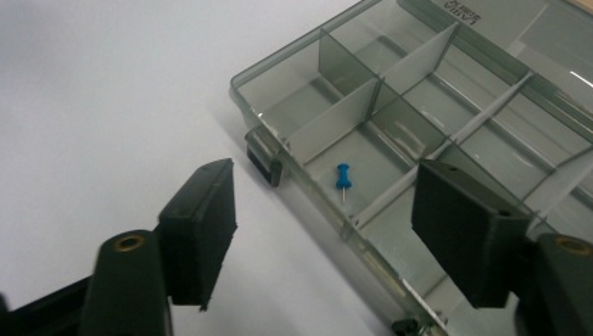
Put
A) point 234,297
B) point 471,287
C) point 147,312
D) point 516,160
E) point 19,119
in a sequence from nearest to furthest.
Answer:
point 147,312
point 471,287
point 234,297
point 516,160
point 19,119

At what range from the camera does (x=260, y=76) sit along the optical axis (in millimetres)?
176

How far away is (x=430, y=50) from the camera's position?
18.0 cm

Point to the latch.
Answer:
(263, 162)

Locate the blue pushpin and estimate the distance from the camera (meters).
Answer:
[342, 177], 0.180 meters

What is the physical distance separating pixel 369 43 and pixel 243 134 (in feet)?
0.38

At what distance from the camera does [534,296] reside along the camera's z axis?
0.06m

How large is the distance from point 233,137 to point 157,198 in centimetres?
5.8

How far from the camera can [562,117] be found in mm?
164

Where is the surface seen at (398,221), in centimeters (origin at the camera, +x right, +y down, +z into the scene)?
(5.6, 3.0, 17.2)

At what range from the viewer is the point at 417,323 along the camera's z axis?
0.13 meters

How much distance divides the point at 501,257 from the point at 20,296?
0.22 m

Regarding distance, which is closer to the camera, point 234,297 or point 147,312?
point 147,312

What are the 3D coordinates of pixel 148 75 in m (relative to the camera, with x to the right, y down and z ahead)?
(-0.105, -0.066, 0.220)

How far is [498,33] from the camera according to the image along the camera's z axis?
0.23 metres

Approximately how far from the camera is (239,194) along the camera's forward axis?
182 millimetres

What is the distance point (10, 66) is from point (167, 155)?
150 millimetres

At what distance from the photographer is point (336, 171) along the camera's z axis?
0.18 meters

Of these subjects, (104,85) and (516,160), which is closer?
(516,160)
